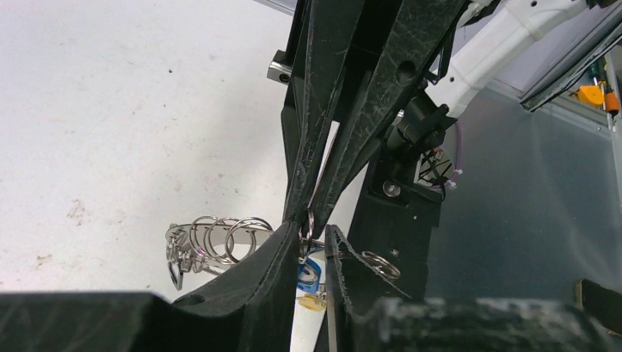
am i right that point (516, 166) is further from camera than point (103, 176)
(Y/N) -> Y
Judging from the image, how far is point (443, 162) from point (486, 77)? -> About 202 millimeters
How far would I have to move to get from point (516, 166) to point (97, 138) in a straight line? -> About 716 millimeters
How much is the distance from point (192, 94) to point (611, 82)? -> About 1028 millimeters
Need depth of point (443, 162) from the camera. -> About 651 millimeters
Point (97, 138): less than 1000 millimeters from camera? (Y/N) -> Y
Is point (192, 94) more in the foreground than point (611, 82)? (Y/N) -> Y
Looking at this photo, what's the depth of point (486, 77)? -> About 478 millimeters
